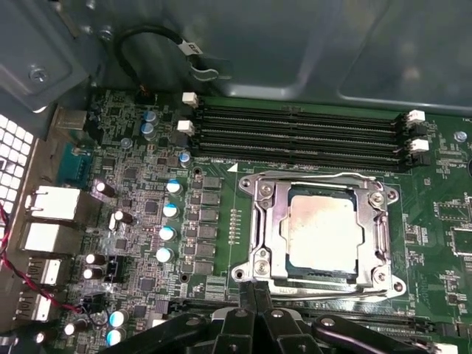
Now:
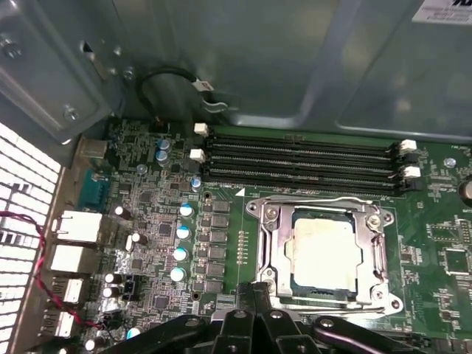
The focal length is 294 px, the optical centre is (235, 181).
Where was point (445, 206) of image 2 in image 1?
[454, 183]
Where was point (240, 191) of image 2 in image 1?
[233, 166]
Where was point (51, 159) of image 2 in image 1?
[22, 129]
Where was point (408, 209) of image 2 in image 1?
[415, 186]
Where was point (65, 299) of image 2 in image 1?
[42, 281]
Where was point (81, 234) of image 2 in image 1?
[56, 211]
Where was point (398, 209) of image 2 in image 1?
[403, 185]
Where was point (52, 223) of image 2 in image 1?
[25, 199]
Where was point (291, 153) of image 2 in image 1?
[288, 125]
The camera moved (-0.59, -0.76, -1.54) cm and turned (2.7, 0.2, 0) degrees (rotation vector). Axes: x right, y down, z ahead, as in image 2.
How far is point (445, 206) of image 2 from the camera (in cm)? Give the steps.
In image 1: (454, 183)
Lens distortion: small
Corrected for the turn = (454, 183) rotated by (-2.7, -0.2, 0) degrees = (453, 197)
Disparity in y = 197 − 206 = -9 px, too small to triangulate
Depth ≈ 20.9 cm
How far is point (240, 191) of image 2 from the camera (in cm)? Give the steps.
In image 1: (233, 166)
Lens distortion: small
Corrected for the turn = (233, 166) rotated by (-2.7, -0.2, 0) degrees = (232, 180)
Disparity in y = 180 − 191 = -11 px
Pixels from centre = 180 − 181 = -1 px
Depth = (focal length × move down − pixels from centre × move ahead) / disparity = (294 × (-0.76) − (-1) × (-1.54)) / (-11) = (-223.44 − 1.54) / (-11) = -224.98 / (-11) = 20.5 cm
